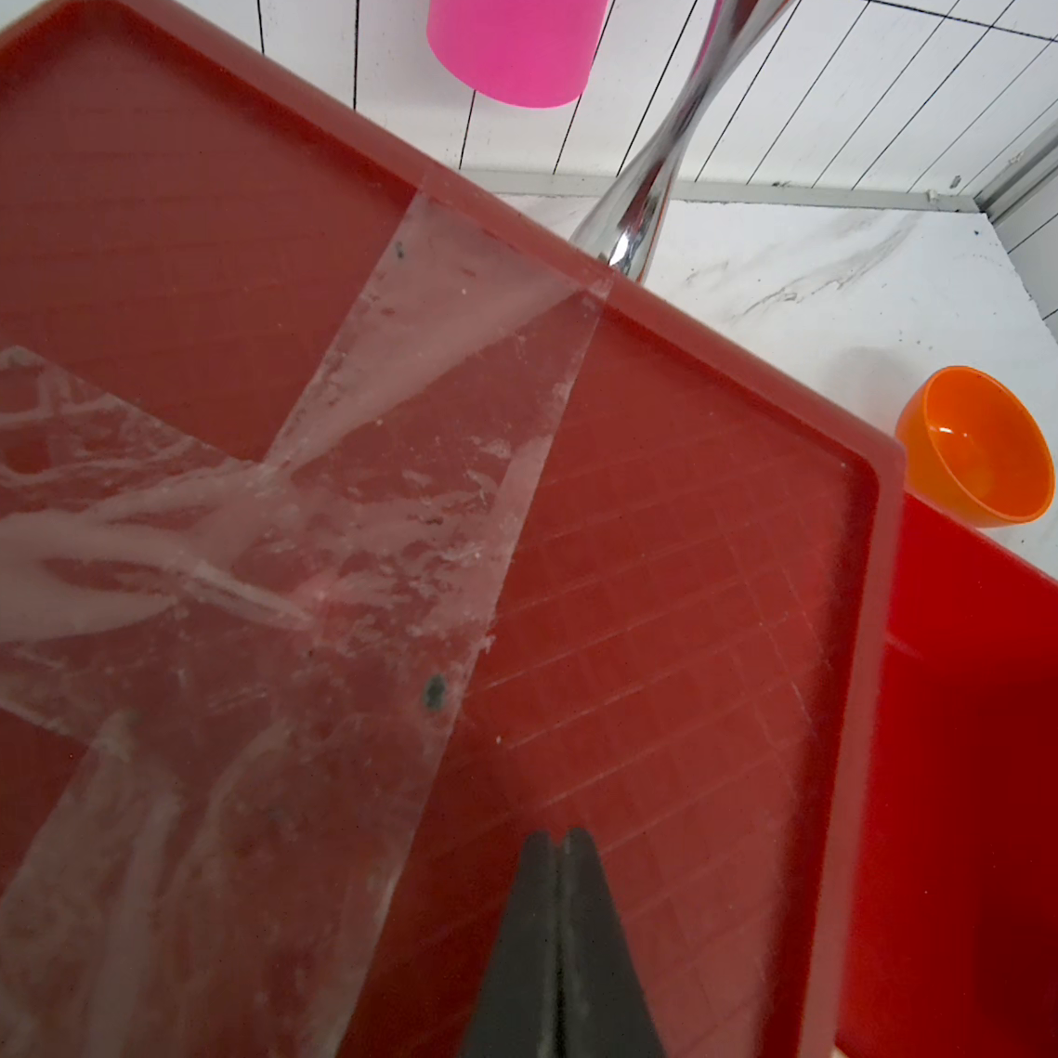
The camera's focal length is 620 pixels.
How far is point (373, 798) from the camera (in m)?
0.09
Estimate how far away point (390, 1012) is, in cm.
8.0
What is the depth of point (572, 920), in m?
0.07
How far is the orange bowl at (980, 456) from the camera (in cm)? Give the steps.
True size ≈ 12.2 cm
Edges: (904, 408), (1053, 491)
Apparent size = √((1053 - 904)² + (491 - 408)²) = 171 px
Depth = focal length × true size / apparent size = 620 × 12.2 / 171 = 44.2 cm
